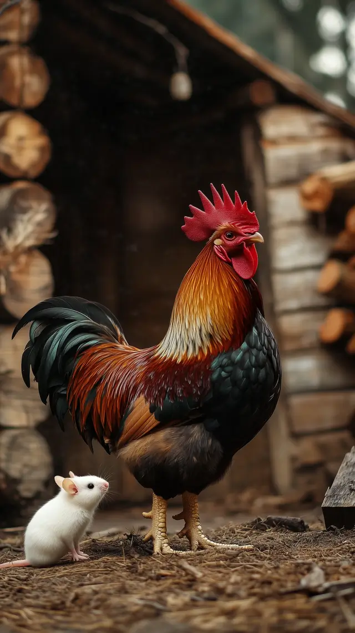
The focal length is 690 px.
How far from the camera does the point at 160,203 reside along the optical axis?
6.96 m

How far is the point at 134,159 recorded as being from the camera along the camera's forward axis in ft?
23.1

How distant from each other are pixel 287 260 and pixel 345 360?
100 cm

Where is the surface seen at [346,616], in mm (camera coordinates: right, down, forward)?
(509, 900, 2057)

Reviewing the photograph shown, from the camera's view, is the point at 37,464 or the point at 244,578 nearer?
the point at 244,578

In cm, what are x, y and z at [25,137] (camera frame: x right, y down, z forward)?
(-116, -137, 524)

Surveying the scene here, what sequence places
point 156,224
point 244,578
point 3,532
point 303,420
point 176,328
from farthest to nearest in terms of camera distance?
1. point 156,224
2. point 303,420
3. point 3,532
4. point 176,328
5. point 244,578

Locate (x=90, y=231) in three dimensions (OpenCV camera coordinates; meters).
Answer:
(-0.87, -0.85, 6.81)

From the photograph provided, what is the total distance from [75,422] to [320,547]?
1.45m

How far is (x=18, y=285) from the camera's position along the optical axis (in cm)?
522

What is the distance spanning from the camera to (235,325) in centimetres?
329

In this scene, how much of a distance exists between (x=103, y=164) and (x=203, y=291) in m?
3.89

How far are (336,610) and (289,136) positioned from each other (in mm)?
4651

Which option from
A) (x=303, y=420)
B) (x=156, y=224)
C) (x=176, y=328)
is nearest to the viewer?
(x=176, y=328)

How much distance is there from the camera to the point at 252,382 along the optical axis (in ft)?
10.3

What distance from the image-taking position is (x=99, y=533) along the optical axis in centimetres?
446

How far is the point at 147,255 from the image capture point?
7.00 m

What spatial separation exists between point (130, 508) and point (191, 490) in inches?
133

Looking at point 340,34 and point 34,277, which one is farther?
point 340,34

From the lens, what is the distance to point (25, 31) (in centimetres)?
529

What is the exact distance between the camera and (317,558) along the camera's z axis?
9.73 ft

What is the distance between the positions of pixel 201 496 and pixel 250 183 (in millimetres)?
3073

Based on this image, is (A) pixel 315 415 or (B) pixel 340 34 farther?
(B) pixel 340 34
